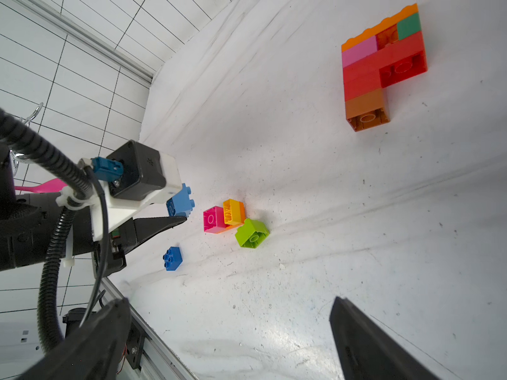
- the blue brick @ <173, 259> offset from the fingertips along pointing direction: 10 inches.
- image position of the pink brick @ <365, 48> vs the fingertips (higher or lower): Higher.
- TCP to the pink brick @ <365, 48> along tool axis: 7 inches.
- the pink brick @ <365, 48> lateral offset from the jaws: Right by 5 inches.
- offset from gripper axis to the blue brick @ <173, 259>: Left by 4 inches and down by 8 inches.
